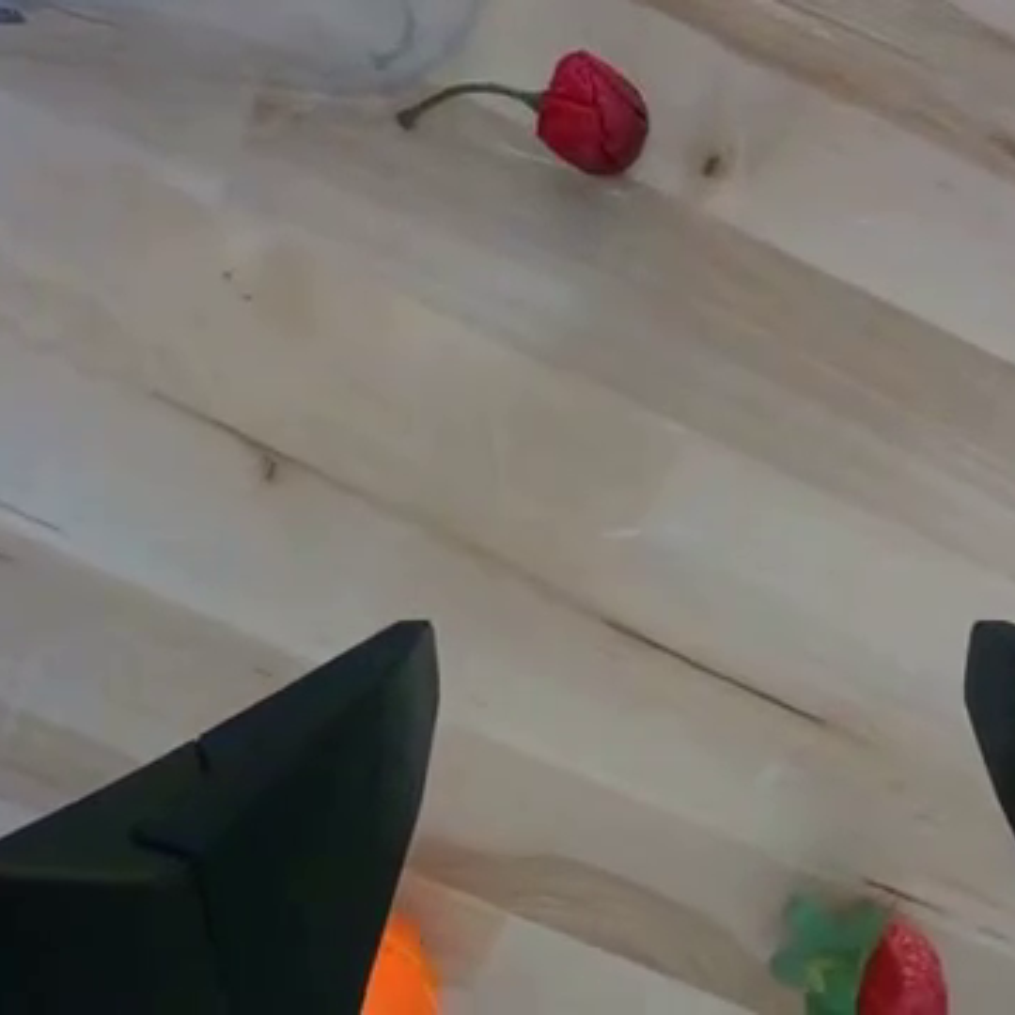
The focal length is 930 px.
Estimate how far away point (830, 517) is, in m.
0.212
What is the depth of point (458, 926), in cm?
23.9
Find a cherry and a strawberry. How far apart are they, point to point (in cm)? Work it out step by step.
Cherry: at (587, 114), depth: about 17.9 cm
Strawberry: at (900, 968), depth: about 21.1 cm
Difference in the image plane: about 19.6 cm
Depth difference = 21.1 - 17.9 = 3.2 cm
Total distance = sqrt(difference in the image plane^2 + depth difference^2) = sqrt(19.6^2 + 3.2^2) = 19.9 cm
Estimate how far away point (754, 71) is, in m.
0.191
